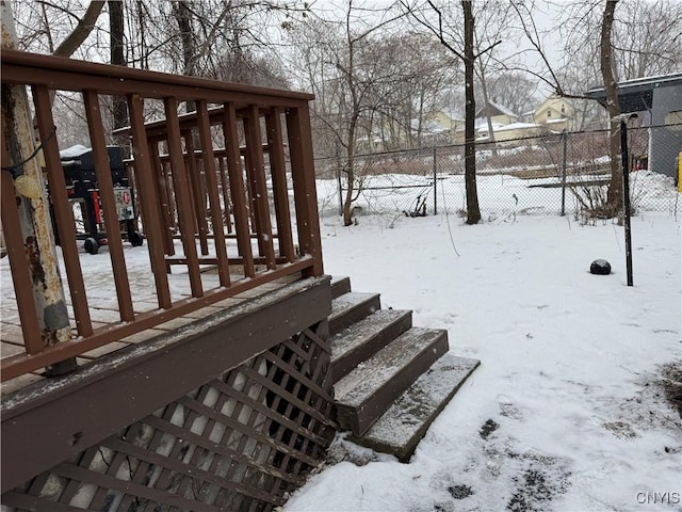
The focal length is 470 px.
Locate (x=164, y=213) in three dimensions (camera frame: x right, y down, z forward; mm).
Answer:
(-1219, -291, 3238)

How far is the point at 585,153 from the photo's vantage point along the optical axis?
29.7 feet

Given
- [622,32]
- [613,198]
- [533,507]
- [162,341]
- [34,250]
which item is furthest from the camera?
[622,32]

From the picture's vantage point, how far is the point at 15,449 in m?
1.25

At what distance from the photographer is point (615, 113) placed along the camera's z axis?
26.5ft

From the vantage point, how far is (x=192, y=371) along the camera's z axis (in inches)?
69.7

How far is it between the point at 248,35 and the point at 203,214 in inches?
189

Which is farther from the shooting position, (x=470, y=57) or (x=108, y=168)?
(x=470, y=57)

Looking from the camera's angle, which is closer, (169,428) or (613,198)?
(169,428)

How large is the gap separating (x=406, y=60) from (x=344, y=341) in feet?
26.8

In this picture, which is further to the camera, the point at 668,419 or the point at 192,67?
the point at 192,67

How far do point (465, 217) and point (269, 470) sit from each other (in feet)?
25.4

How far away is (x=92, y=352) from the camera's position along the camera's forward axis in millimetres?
1569

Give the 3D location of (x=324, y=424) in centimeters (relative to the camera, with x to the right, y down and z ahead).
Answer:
(-9, 90, 250)

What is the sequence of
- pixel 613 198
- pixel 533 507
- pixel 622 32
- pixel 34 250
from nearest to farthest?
pixel 34 250 → pixel 533 507 → pixel 613 198 → pixel 622 32

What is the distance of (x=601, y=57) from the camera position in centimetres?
802

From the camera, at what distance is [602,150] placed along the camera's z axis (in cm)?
958

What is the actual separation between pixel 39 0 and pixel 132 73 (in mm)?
4846

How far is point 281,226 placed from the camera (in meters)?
2.32

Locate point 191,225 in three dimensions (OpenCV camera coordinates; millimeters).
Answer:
(-568, -115, 1775)

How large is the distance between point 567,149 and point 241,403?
27.3 feet

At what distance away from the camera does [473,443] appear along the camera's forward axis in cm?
252

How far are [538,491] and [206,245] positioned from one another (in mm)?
2434
